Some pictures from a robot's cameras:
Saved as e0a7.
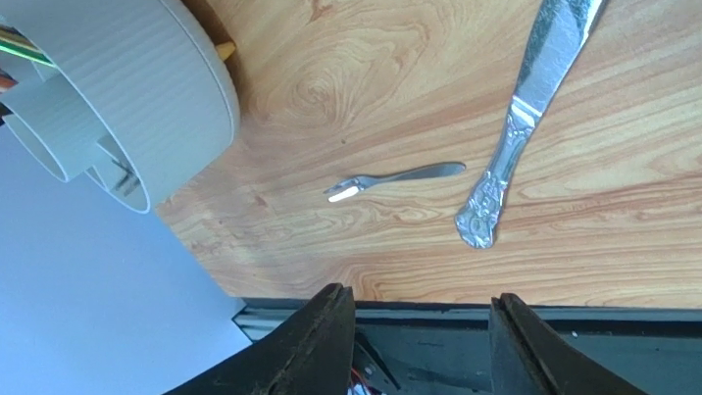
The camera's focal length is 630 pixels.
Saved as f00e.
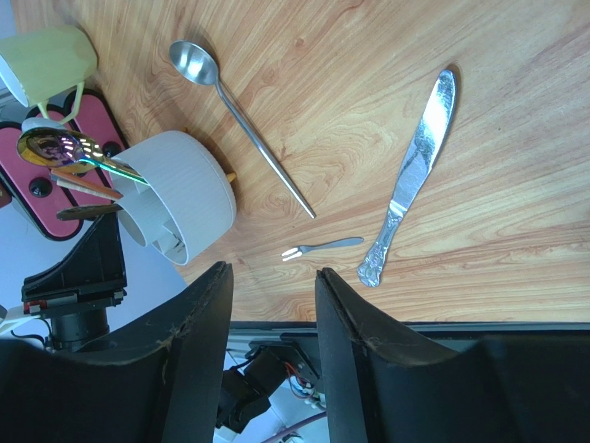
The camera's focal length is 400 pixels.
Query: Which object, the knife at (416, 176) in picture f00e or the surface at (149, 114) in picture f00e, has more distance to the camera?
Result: surface at (149, 114) in picture f00e
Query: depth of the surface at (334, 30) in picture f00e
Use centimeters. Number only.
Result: 26.6
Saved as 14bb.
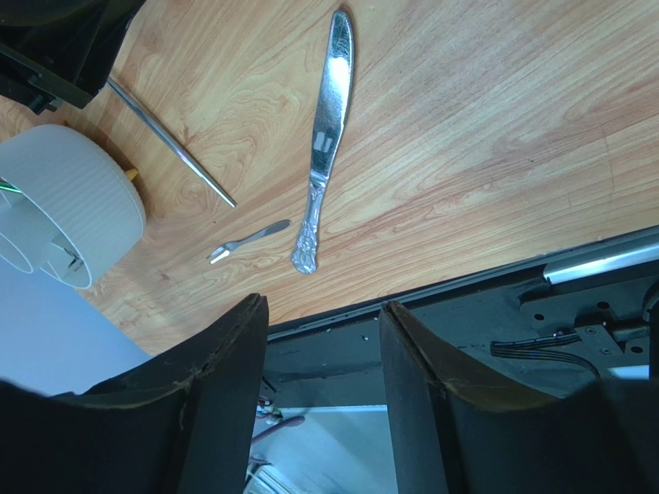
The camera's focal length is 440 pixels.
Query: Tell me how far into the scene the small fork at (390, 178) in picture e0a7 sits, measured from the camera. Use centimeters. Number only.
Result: 37.8
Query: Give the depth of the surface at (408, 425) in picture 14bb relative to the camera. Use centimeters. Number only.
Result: 9.3
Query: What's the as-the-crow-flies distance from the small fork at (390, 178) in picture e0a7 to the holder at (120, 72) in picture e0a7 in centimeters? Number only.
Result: 16.0
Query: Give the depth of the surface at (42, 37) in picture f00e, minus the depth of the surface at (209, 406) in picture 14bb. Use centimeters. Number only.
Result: 40.7
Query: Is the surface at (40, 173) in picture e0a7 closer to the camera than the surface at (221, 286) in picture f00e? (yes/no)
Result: No.
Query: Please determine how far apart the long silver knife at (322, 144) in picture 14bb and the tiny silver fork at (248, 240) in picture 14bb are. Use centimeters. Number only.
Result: 15.6
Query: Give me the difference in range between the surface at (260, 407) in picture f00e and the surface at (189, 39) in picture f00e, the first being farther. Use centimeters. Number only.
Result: 25.8
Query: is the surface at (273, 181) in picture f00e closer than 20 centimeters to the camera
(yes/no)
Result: No.
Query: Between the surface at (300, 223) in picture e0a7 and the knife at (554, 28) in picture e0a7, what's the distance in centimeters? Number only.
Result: 33.5
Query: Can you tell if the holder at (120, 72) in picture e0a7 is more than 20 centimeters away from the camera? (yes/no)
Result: Yes.
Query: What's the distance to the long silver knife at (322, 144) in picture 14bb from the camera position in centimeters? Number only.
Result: 29.3
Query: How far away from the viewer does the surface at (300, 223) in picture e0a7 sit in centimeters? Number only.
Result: 52.8
